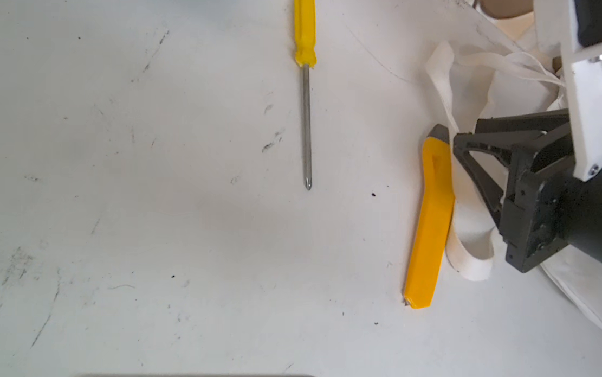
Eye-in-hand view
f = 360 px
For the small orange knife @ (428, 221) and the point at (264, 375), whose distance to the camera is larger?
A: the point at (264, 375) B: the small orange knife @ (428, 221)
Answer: B
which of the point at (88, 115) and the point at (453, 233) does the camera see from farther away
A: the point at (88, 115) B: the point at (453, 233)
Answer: B
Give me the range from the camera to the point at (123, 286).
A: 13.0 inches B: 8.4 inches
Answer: B
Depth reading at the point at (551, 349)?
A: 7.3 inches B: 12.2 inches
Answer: B
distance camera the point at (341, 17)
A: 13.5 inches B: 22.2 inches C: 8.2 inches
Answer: A
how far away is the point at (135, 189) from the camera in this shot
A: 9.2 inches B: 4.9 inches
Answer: A
